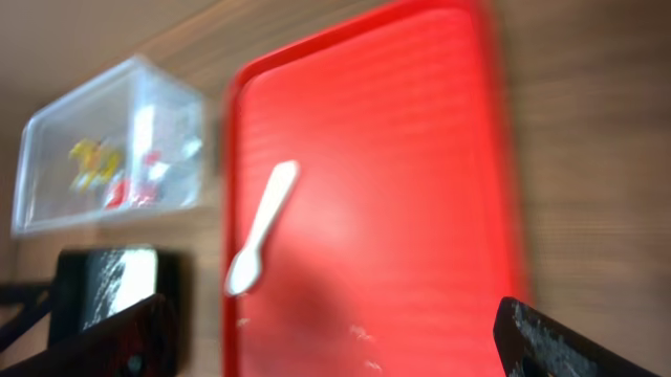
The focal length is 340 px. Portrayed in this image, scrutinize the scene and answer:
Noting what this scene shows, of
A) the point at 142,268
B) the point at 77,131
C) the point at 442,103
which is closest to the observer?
the point at 442,103

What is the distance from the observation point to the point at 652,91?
0.234 m

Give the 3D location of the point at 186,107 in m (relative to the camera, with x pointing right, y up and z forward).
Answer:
(-0.196, 0.107, 0.454)

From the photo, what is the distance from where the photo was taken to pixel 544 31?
0.273 m

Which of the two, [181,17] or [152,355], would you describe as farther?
[181,17]

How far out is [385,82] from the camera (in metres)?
0.334

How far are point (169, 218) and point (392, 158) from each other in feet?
1.095

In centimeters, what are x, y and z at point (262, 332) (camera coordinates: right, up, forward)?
(-7.5, -15.7, 36.6)

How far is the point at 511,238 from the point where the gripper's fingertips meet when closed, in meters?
0.217

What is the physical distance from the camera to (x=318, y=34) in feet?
1.215

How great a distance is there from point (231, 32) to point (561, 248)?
0.457 meters

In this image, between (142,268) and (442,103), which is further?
(142,268)

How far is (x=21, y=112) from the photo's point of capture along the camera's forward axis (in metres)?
0.786

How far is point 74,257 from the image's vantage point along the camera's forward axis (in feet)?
1.815

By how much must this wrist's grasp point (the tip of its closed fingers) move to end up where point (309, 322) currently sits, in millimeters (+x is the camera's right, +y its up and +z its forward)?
(-22, -100, 244)

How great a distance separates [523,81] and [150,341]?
11.99 inches

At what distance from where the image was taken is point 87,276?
21.36 inches

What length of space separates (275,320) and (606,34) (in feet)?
1.263

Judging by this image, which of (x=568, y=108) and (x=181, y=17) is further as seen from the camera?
(x=181, y=17)

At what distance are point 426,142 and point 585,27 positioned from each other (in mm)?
146

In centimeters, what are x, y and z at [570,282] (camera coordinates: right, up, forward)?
(17.1, -6.8, 24.1)

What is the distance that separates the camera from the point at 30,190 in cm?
52.9

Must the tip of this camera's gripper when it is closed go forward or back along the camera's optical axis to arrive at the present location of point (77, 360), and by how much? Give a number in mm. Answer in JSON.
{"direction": "back", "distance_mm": 34}

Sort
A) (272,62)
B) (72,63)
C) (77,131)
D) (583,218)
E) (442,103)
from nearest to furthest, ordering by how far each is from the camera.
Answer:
1. (583,218)
2. (442,103)
3. (272,62)
4. (77,131)
5. (72,63)

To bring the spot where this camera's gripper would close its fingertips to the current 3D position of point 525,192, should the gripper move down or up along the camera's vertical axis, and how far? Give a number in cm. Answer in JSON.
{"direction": "up", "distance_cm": 3.1}

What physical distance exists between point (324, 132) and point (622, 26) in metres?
0.256

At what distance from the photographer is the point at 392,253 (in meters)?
0.306
